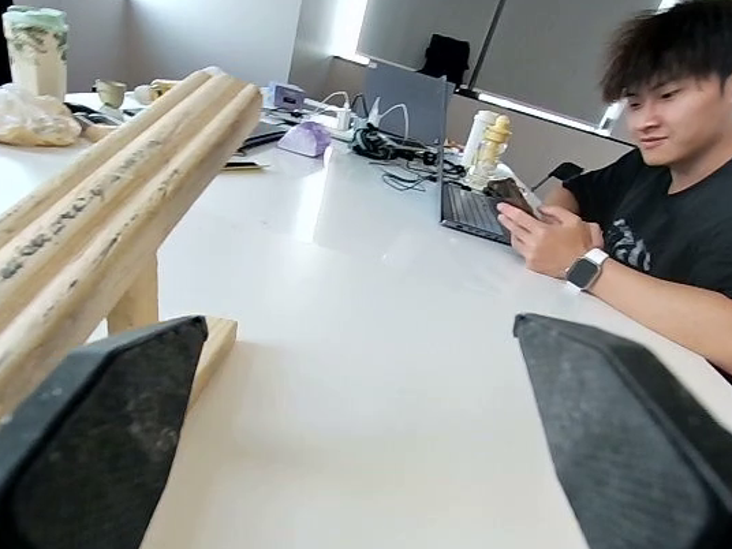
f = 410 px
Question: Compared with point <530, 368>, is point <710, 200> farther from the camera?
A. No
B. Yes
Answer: B

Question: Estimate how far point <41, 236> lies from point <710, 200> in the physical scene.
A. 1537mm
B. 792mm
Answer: B

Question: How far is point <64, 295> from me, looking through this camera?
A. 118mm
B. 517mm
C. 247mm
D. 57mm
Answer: A

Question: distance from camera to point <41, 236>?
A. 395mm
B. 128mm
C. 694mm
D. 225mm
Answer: B

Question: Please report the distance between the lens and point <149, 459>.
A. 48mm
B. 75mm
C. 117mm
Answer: B

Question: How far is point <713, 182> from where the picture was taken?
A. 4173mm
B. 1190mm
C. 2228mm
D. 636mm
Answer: D

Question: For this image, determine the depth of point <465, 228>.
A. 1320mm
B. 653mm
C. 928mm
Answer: B

